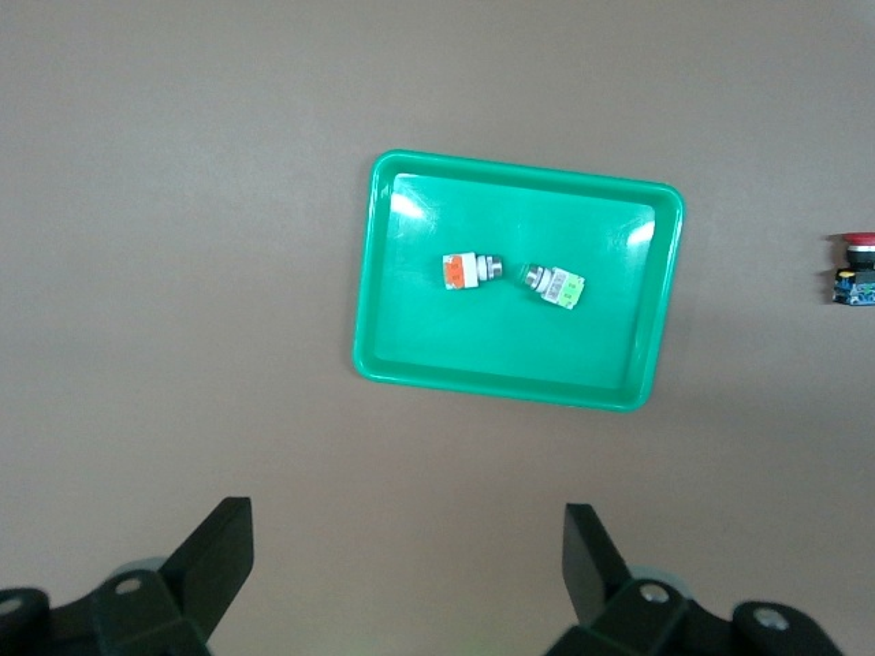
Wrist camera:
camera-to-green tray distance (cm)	61.5
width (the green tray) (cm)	33.8
